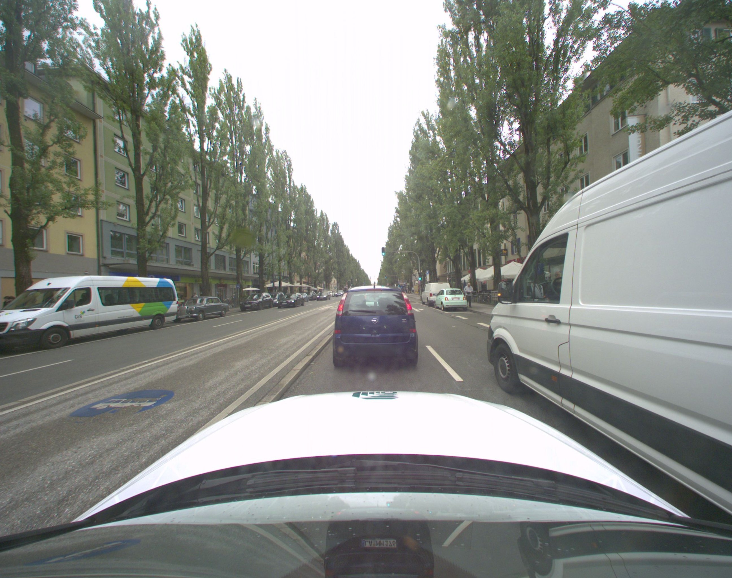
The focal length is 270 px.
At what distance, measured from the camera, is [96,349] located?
8573mm

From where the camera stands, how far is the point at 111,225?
23.2 meters

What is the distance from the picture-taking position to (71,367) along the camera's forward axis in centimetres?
620

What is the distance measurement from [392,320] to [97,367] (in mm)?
6698

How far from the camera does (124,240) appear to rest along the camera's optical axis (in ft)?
80.0

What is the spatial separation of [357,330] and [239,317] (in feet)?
52.1

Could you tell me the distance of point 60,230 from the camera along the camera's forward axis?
19550mm

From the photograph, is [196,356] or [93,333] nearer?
[196,356]

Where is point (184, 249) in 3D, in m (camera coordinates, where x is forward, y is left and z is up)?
(32.71, 22.26, 4.51)

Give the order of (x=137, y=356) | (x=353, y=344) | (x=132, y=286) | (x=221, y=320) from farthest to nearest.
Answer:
1. (x=221, y=320)
2. (x=132, y=286)
3. (x=137, y=356)
4. (x=353, y=344)

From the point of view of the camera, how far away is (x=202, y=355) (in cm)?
629

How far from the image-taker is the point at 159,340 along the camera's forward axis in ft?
32.5

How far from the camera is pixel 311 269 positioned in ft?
203

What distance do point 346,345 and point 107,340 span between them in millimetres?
11346

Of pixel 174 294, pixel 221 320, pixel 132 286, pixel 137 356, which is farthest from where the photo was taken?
pixel 221 320

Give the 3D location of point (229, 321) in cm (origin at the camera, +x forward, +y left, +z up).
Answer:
(1618, 838, -196)

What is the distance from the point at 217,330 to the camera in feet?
39.5

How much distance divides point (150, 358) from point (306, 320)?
673cm

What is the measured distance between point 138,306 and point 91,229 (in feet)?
51.2

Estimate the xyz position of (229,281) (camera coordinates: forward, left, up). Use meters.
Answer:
(41.18, 21.28, 0.83)

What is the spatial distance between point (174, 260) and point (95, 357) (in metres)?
27.3

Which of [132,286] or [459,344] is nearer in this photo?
[459,344]

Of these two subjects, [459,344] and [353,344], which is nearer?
[353,344]
